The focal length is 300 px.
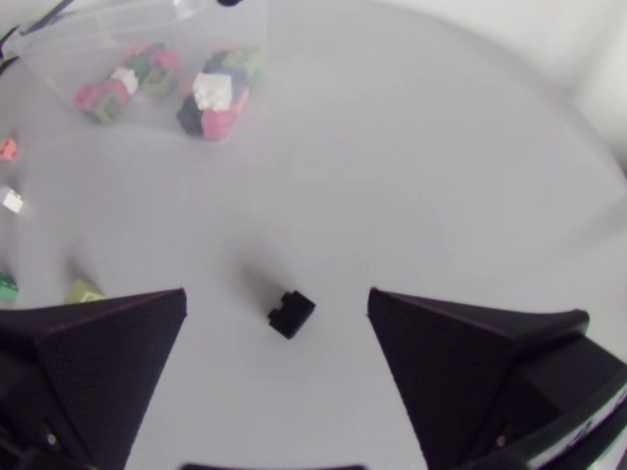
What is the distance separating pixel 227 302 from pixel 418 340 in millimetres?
190

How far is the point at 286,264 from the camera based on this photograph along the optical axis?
0.25m

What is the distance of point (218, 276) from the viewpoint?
24.1cm

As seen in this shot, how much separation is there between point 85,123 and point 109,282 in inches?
9.56

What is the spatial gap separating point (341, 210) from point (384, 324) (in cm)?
17.6

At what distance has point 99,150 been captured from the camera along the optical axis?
282 millimetres

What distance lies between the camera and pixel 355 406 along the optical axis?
0.21m

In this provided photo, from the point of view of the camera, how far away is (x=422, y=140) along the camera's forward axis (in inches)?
11.64

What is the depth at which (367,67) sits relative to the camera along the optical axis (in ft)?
1.09

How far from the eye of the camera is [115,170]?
273mm

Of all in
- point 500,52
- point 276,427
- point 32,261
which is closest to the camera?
point 276,427

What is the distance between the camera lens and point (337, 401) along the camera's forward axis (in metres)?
0.21

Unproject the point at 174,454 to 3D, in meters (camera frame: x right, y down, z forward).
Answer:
(-0.113, 0.195, 0.184)

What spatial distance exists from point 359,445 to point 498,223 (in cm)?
24.6

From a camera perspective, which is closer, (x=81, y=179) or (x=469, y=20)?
(x=81, y=179)

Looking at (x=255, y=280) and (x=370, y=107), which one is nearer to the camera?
(x=255, y=280)

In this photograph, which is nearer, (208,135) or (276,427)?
(276,427)

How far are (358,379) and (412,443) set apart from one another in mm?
82

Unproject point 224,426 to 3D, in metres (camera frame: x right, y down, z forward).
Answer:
(-0.068, 0.158, 0.199)

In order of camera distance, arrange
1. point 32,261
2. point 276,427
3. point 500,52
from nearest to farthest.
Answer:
point 276,427 < point 32,261 < point 500,52

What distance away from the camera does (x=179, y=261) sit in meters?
0.24

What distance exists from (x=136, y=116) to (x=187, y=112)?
81mm

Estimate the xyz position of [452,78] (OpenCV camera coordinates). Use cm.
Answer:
(19.8, -21.0, 33.7)
